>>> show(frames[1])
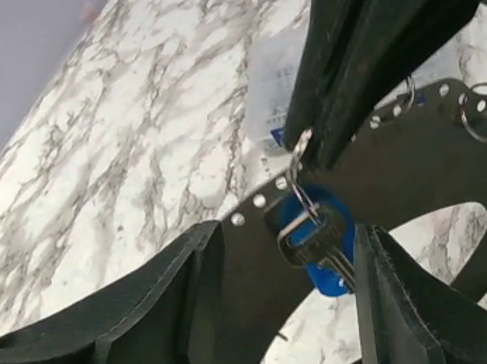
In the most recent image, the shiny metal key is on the right.
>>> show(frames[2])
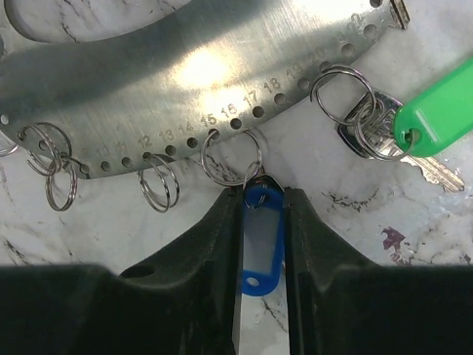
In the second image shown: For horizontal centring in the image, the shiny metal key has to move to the left.
